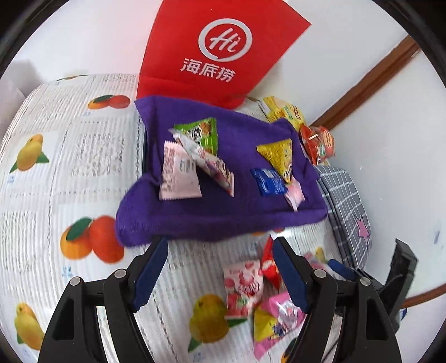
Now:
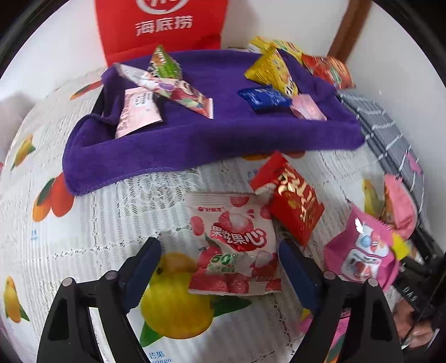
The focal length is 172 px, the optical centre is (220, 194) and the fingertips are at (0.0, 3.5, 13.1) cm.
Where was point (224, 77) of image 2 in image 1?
[242, 147]
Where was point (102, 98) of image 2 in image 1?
[146, 148]
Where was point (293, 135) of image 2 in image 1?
[282, 221]
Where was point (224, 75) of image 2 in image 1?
[243, 144]
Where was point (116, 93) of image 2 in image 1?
[154, 140]
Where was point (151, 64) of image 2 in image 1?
[198, 129]
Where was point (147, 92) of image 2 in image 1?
[191, 161]
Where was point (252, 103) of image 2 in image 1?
[261, 187]
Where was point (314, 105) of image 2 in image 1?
[299, 190]
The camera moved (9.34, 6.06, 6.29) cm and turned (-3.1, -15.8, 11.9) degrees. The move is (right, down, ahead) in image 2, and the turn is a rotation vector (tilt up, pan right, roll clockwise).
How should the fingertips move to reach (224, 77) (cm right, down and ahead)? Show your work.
Same point in image 1: (242, 147)
Lens distortion: significant, but it mostly cancels in the depth
With the camera's turn undone = (242, 147) rotated by (3.1, 15.8, -11.9) degrees = (281, 124)
Disparity in x = 281 - 224 = 57 px
Pixels from centre = 281 - 220 = 61 px
Depth = (focal length · move right - pixels from centre · move ahead) / disparity = (172 · 9.34 - 61 · 6.29) / 57 = (1606.48 - 383.69) / 57 = 1222.79 / 57 = 21.5 cm
Right of the camera ≈ 0.6 cm
Down from the camera ≈ -17.5 cm
Offset = (right, down, depth) - fingertips = (0.6, -17.5, 21.5) - (0.0, 3.5, 13.1) = (0.6, -21.0, 8.4) cm
If I closed now, would that point be between the fingertips? no
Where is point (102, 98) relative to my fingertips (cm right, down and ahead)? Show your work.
Same point in image 1: (146, 148)
Lens distortion: too large to triangulate
Depth ≈ 14.4 cm
Right of the camera ≈ -14.0 cm
Down from the camera ≈ -11.4 cm
Offset = (right, down, depth) - fingertips = (-14.0, -11.4, 14.4) - (0.0, 3.5, 13.1) = (-14.0, -14.9, 1.3) cm
If I closed now, would that point be between the fingertips? no
